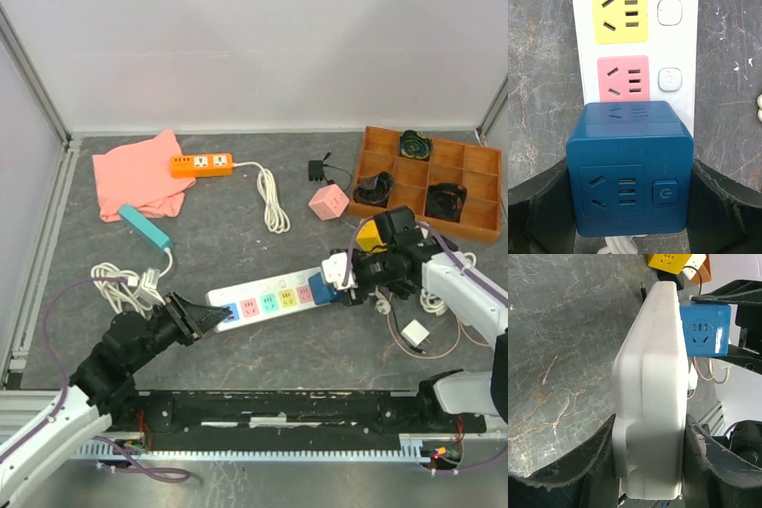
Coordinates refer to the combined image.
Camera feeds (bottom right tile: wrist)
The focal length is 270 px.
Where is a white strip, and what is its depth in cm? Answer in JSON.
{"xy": [650, 393], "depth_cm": 10.7}
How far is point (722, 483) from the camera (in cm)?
6.0
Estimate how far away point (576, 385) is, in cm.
27.3
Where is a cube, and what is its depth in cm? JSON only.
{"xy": [705, 330], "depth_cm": 30.6}
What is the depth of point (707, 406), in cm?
70.5
